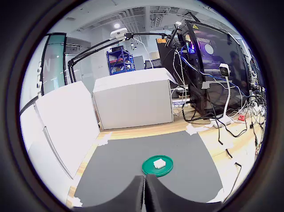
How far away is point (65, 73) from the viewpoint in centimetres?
264.7

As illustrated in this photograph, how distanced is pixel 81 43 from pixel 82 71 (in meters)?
1.22

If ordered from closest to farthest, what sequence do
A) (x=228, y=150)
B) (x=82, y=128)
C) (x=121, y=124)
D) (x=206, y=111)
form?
(x=228, y=150) → (x=82, y=128) → (x=206, y=111) → (x=121, y=124)

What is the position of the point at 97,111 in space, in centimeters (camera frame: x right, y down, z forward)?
(-21.5, 0.7, 55.9)

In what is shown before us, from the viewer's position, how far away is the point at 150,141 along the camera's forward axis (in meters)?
0.44

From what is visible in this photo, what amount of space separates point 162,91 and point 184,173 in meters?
0.34

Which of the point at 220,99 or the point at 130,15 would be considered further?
the point at 130,15

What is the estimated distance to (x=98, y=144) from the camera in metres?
0.47

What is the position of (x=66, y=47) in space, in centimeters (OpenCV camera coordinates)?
(-238.6, -193.8, 243.5)

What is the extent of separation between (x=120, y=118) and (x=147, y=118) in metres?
0.12

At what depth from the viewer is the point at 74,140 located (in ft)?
1.15

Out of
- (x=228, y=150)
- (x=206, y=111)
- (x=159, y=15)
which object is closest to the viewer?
(x=228, y=150)

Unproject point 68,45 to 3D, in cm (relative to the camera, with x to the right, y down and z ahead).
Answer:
(-238.4, -205.1, 252.9)

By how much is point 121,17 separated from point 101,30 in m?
1.15

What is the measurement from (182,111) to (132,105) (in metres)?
0.27

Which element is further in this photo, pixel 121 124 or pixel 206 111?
pixel 121 124

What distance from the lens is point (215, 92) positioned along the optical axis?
458 mm

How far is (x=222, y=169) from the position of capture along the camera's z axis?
206 millimetres

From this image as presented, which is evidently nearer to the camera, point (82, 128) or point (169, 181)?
point (169, 181)

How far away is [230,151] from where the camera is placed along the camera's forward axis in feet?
0.84

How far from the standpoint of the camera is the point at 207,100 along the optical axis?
18.69 inches

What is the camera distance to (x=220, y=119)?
430 mm

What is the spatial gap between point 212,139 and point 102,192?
383 millimetres
